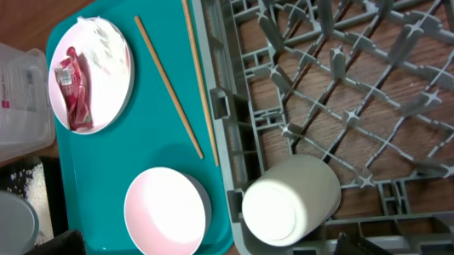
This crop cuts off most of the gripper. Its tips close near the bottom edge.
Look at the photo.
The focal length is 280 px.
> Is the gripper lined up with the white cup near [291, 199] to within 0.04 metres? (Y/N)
N.
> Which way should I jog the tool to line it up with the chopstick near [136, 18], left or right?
Left.
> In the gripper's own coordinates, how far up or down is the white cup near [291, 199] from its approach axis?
Down by 5.5 centimetres.
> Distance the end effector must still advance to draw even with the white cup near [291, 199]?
Around 10.3 centimetres.
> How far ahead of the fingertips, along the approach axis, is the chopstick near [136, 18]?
Around 38.8 centimetres.
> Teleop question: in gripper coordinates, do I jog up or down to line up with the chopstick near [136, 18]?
Up.
